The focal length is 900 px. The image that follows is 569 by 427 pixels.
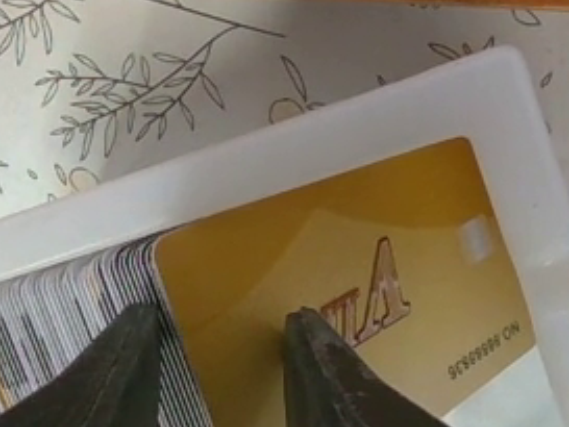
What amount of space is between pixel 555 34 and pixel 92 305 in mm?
116

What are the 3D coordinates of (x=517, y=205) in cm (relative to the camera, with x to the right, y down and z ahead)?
(3.3, -0.1, 13.0)

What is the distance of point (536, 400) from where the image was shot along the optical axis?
0.703ft

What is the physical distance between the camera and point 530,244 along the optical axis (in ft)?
0.429

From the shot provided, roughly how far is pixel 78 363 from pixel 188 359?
0.035 metres

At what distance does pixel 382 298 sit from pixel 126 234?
4.3cm

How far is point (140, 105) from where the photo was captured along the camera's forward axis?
0.727 feet

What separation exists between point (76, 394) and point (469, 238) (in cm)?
7.7

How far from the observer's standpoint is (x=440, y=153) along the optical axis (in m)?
0.139

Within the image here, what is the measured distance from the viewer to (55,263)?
5.91 inches

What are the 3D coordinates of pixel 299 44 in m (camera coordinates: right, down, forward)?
(0.003, -0.039, 0.210)

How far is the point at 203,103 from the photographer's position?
218 mm

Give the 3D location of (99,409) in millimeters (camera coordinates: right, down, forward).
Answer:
(-20, 21, 94)

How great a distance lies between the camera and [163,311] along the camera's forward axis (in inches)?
5.74

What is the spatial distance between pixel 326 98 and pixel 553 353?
0.096 m

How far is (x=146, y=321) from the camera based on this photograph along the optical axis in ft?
0.430

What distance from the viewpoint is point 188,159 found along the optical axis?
0.141 meters
